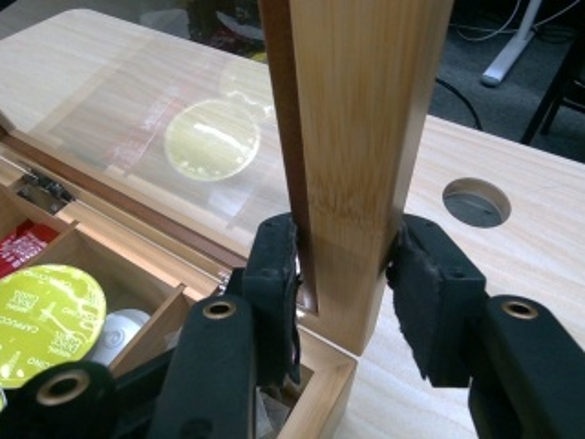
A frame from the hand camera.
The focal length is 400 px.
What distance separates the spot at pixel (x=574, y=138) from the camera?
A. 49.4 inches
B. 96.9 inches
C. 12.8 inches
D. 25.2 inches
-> A.
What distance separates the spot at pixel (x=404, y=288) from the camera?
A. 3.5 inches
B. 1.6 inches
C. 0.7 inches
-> A.
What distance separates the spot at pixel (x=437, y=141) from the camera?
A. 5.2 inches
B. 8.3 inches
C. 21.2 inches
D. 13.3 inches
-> D.
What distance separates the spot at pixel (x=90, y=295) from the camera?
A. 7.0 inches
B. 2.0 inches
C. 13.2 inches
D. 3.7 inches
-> A.
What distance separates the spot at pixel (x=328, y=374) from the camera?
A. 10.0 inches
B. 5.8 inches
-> B.
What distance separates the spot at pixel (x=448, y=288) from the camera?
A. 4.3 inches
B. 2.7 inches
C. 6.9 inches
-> B.
